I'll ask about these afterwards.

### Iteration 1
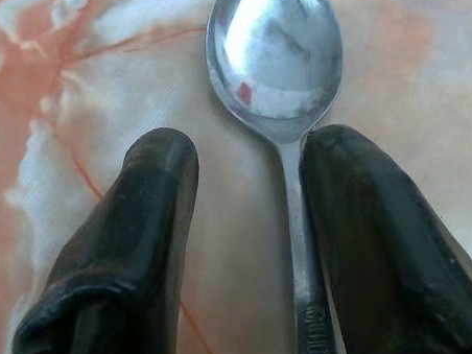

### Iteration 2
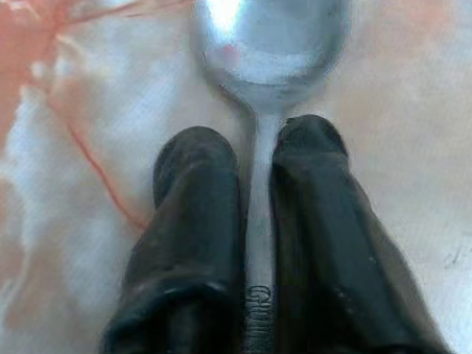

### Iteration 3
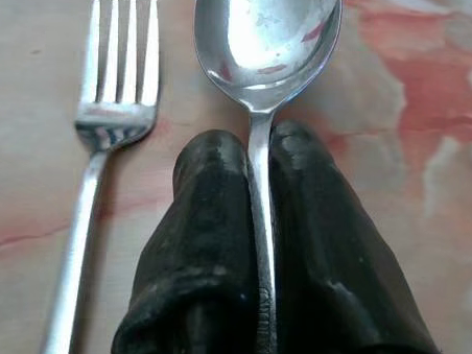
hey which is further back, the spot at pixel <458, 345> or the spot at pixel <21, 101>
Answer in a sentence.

That's the spot at pixel <21, 101>.

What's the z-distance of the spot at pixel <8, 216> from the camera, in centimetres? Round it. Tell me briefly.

Roughly 11 centimetres.

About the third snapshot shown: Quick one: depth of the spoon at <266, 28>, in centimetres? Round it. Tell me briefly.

Around 13 centimetres.

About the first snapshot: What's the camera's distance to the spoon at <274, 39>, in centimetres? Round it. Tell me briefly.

Roughly 13 centimetres.

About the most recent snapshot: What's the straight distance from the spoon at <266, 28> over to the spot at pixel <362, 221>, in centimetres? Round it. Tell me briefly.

Just about 8 centimetres.

